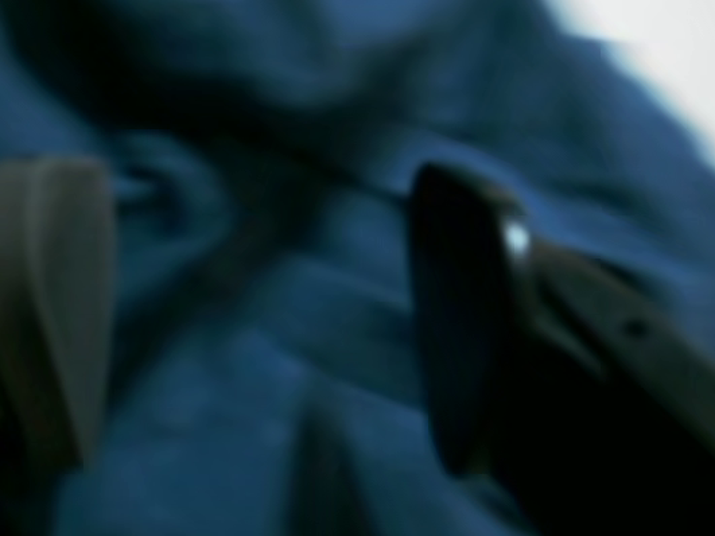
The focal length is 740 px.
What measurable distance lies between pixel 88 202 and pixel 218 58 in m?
0.09

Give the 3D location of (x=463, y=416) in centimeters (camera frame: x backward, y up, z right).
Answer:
(-9.6, -1.9, 1.3)

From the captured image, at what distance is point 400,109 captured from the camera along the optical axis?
20.6cm

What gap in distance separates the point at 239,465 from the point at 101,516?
0.113ft

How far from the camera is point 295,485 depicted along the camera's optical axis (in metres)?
0.18

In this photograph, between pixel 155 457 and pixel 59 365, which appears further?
pixel 155 457

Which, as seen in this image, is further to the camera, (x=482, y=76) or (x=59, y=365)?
(x=482, y=76)

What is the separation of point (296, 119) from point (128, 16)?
0.163ft

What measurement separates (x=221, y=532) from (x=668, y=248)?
0.14 metres

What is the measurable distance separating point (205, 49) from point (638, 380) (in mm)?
143

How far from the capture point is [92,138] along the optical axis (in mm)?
190

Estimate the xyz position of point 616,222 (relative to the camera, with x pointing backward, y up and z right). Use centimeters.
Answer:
(-22.0, 1.3, 7.1)

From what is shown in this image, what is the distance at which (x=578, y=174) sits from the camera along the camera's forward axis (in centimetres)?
22.0

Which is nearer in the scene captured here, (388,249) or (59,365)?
(59,365)

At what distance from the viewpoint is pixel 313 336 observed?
0.19m

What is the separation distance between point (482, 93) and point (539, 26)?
2.9 centimetres

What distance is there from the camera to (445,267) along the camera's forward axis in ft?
0.34

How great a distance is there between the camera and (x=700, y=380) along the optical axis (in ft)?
0.24

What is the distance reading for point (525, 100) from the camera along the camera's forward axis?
22.3 centimetres

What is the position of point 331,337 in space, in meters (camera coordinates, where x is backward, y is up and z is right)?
(-0.192, -0.018, -0.007)

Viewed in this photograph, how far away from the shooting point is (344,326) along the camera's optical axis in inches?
7.60
